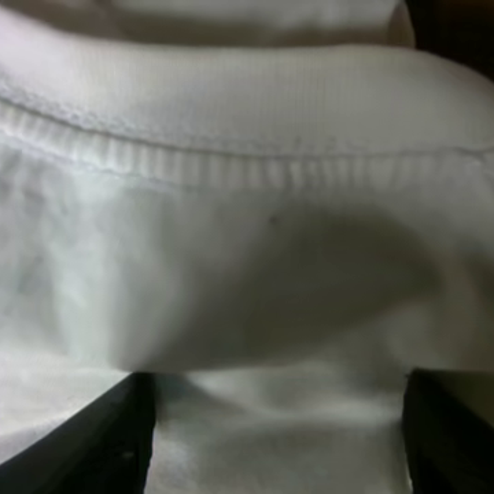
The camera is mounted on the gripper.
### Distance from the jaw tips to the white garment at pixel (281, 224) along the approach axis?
Around 1.1 cm

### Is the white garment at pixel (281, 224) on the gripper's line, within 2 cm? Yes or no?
No

